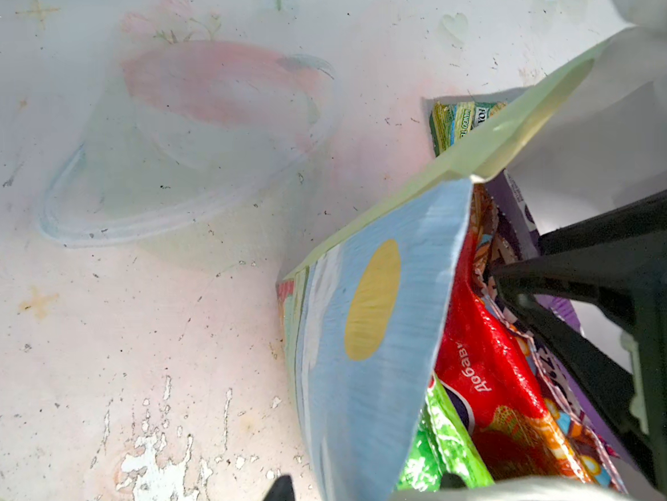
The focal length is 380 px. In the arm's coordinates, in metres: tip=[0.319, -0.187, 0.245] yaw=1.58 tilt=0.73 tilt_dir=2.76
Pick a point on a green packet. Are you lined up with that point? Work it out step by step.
Green packet: pixel (453, 119)
Spot straight below the gripper: (366, 480)
Gap right in the image ≈ 0.152 m
Gap up in the image ≈ 0.226 m
Image right, in the arm's axes = (cos(yaw), sin(yaw)) = (cos(1.58), sin(1.58)) = (-0.009, 1.000)
Image up, in the arm's axes = (-sin(yaw), cos(yaw)) = (-1.000, -0.009)
Move = gap right × image right + gap up × image up = 0.152 × (-0.009, 1.000) + 0.226 × (-1.000, -0.009) = (-0.227, 0.150) m
Target = tip + move = (0.319, -0.187) + (-0.227, 0.150) = (0.092, -0.037) m
Length of the move = √((-0.227)² + 0.150²) = 0.272 m
Lined up (within 0.02 m)? 0.272 ≥ 0.02, so no
